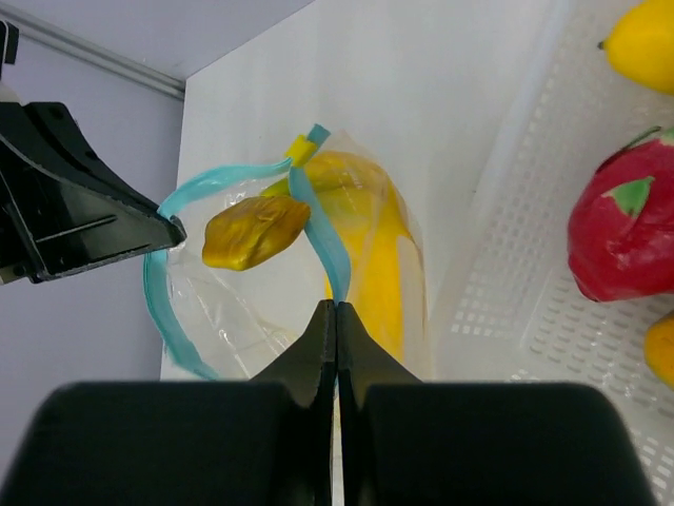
point column 579, row 257 compared to point column 352, row 385, nearer: point column 352, row 385
true distance point column 565, row 100 to point column 116, row 168 (inches): 30.2
point column 122, row 269 camera range (inches): 30.8
